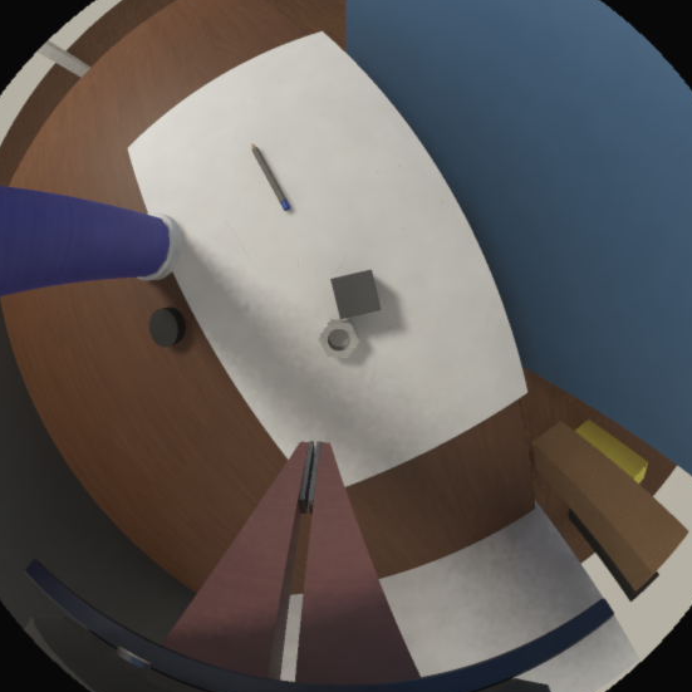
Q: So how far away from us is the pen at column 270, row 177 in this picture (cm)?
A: 25.4 cm
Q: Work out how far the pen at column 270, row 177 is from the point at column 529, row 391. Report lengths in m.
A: 1.357 m
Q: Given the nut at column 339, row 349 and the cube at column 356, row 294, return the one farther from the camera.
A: the nut
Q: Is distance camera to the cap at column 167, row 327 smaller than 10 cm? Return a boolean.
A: false
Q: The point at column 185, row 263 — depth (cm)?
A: 28.4 cm
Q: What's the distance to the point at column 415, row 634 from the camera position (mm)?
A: 270 mm
